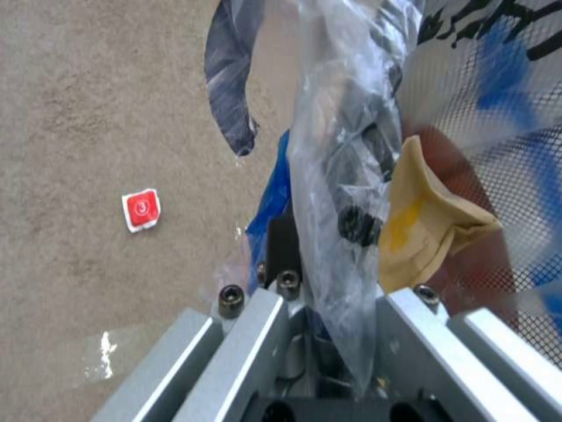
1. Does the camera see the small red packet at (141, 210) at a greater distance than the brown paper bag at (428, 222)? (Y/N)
Y.
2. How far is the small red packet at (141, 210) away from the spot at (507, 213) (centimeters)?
~41.2 cm.
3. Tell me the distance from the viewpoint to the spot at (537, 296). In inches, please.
~7.0 in.
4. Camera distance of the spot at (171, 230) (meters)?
~0.417 m.
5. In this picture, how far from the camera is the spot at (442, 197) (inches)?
~6.8 in.
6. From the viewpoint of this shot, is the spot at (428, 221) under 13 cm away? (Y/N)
N.
